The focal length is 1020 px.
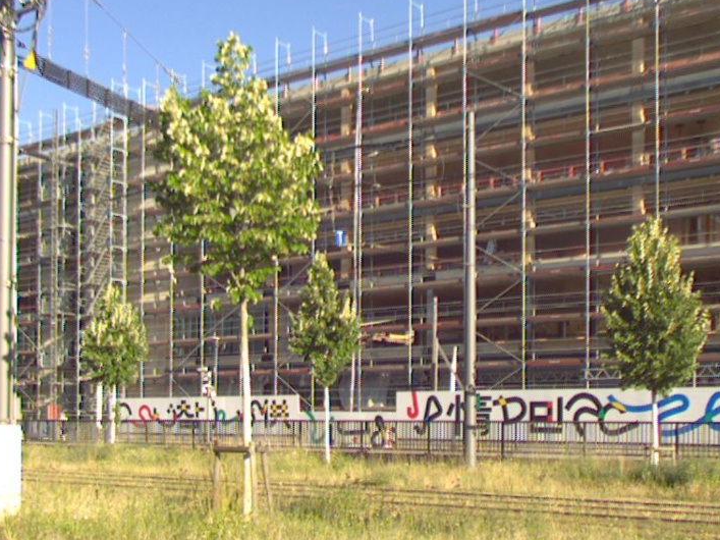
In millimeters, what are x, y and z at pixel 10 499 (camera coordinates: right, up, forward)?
(-4434, -2803, 12364)

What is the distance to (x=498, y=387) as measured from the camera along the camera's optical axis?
2054 inches

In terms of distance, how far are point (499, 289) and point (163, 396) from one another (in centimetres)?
2270

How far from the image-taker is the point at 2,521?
39.4 feet

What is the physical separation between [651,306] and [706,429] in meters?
14.6

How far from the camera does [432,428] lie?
4348cm

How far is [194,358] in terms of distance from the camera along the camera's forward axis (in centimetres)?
6165

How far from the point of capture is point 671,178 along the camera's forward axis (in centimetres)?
4650

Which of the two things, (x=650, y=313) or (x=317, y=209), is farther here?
(x=650, y=313)

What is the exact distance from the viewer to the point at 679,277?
24.9 metres

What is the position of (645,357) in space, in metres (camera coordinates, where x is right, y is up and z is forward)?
(6.93, -2.12, 25.40)

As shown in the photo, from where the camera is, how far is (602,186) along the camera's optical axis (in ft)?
158

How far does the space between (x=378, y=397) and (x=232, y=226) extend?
4099cm

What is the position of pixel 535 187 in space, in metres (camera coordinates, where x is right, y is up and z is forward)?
(7.94, 3.56, 48.30)

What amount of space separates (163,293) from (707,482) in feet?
152

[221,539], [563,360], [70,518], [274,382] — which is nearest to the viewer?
[221,539]

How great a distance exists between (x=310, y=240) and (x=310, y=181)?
85 centimetres

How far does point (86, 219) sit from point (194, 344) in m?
14.9

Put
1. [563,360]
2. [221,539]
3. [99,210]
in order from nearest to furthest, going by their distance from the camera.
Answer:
[221,539], [563,360], [99,210]

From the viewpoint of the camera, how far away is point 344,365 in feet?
101

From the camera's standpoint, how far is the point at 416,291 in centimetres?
5212

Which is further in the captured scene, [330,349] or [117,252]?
[117,252]

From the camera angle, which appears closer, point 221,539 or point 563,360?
point 221,539
